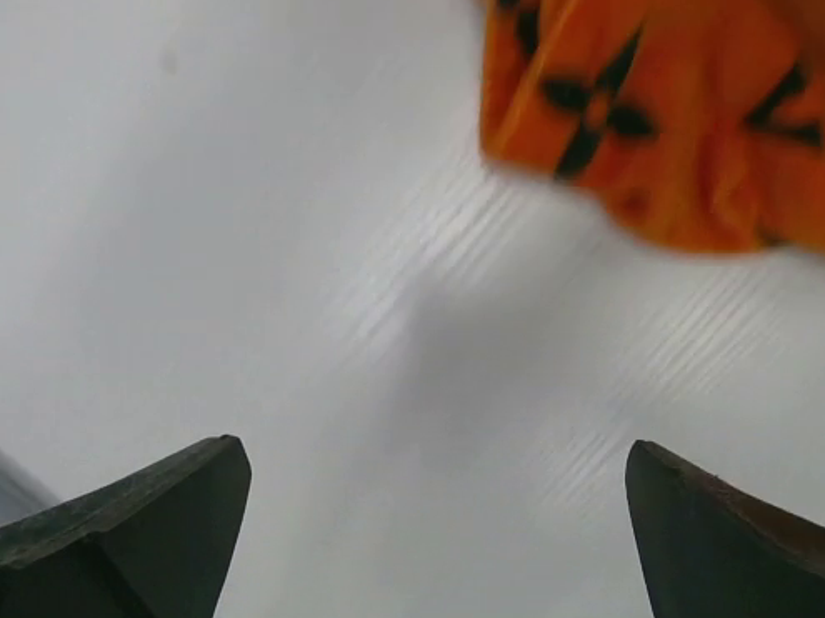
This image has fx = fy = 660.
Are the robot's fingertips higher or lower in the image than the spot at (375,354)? lower
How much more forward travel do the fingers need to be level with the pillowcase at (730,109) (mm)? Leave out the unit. 141
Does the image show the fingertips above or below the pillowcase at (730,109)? below
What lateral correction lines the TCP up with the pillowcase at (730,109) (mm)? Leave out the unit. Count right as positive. +102
